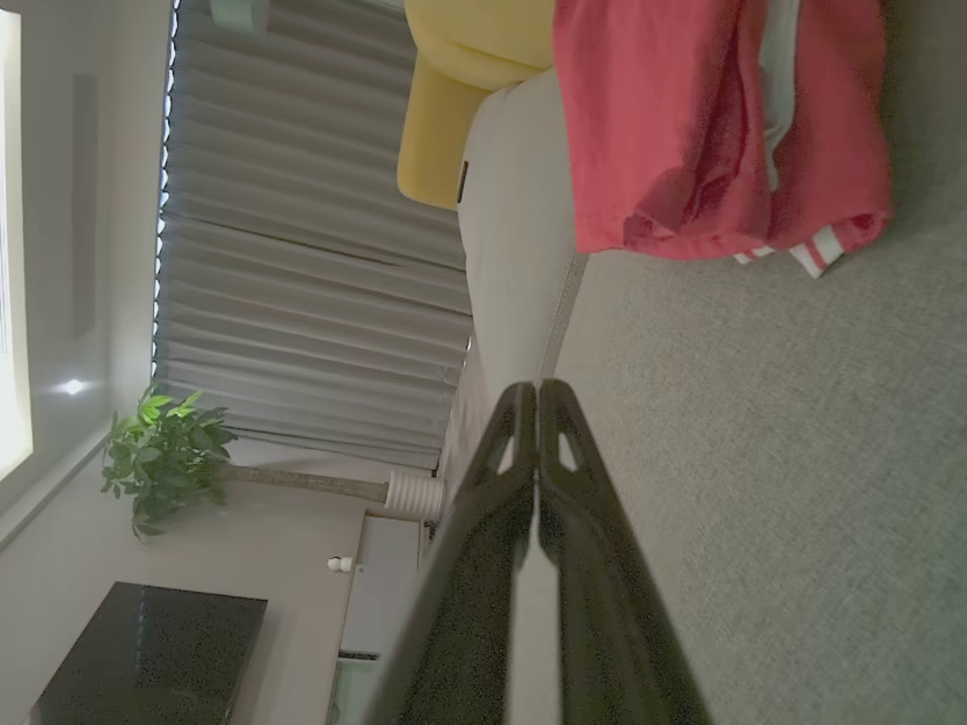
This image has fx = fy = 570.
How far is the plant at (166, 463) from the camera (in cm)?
324.1
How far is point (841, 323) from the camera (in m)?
0.165
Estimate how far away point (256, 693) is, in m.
2.491
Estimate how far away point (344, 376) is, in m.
4.113
